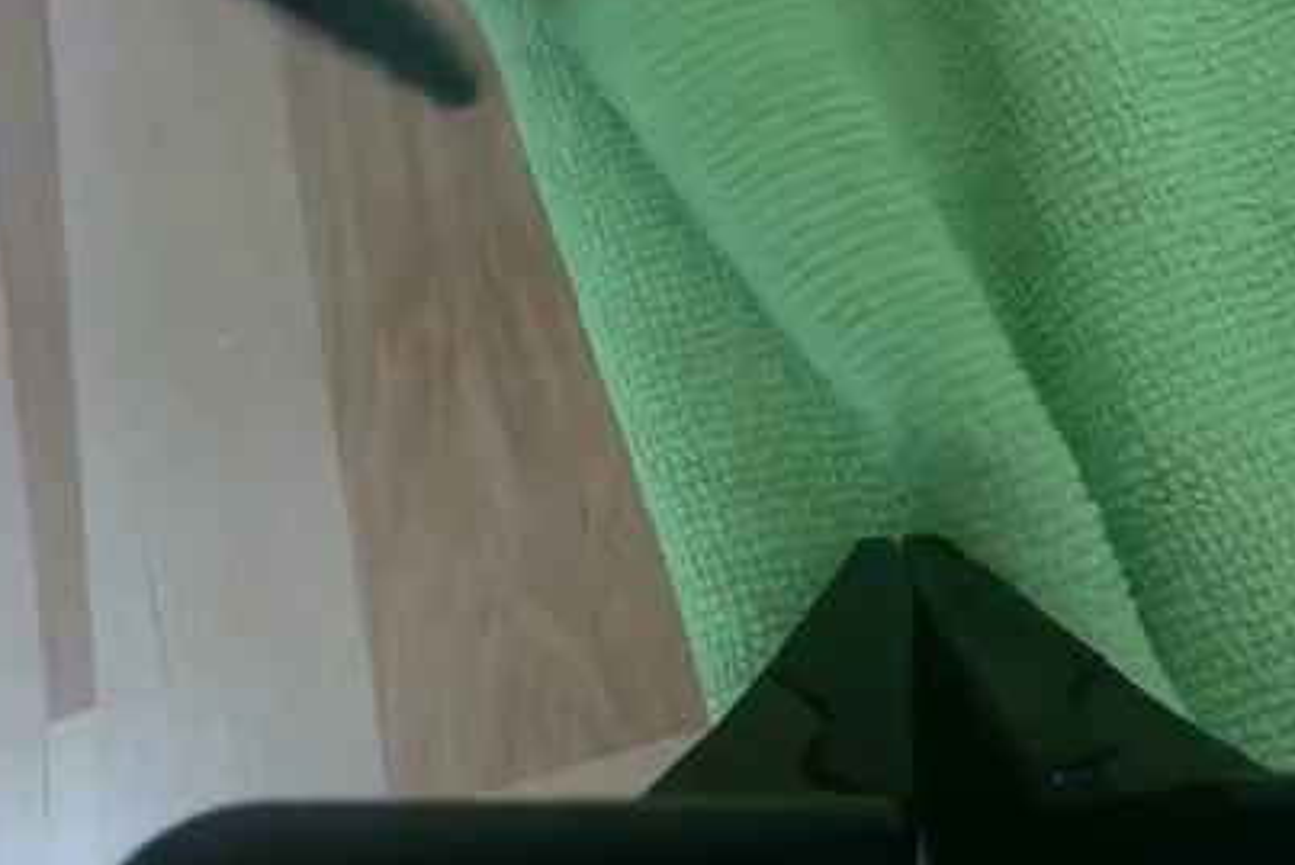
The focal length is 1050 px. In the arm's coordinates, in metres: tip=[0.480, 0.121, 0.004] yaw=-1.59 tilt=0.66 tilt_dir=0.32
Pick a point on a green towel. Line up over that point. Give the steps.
Green towel: at (1174, 172)
Spot straight below the gripper: (901, 583)
Gap right in the image ≈ 0.034 m
Gap up in the image ≈ 0.046 m
Image right, in the arm's axes = (cos(yaw), sin(yaw)) = (cos(-1.59), sin(-1.59)) = (-0.019, -1.000)
Image up, in the arm's axes = (-sin(yaw), cos(yaw)) = (1.000, -0.019)
Move = gap right · image right + gap up · image up = 0.034 · (-0.019, -1.000) + 0.046 · (1.000, -0.019) = (0.045, -0.035) m
Target = tip + move = (0.480, 0.121) + (0.045, -0.035) = (0.525, 0.086) m
Distance to move = √(0.045² + (-0.035)²) = 0.057 m
Already lined up (within 0.02 m)? 0.057 ≥ 0.02, so no
